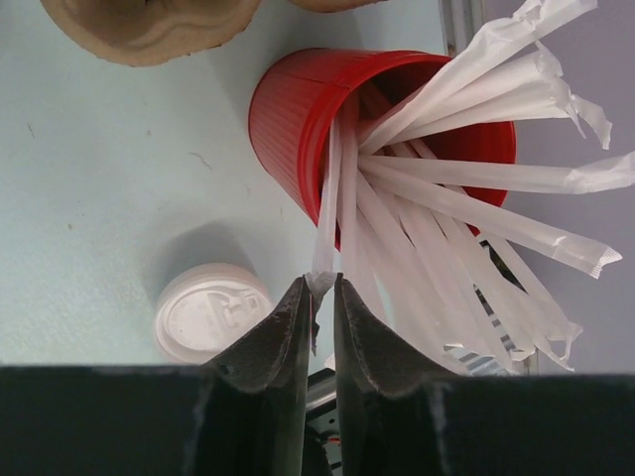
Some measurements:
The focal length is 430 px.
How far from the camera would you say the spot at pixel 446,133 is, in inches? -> 9.3 in
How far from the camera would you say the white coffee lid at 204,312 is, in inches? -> 13.0 in
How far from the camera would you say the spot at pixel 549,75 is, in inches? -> 6.2 in
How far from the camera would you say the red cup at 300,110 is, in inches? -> 7.8 in
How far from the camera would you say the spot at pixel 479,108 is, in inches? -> 7.5 in
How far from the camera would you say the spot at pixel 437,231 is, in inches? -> 8.5 in
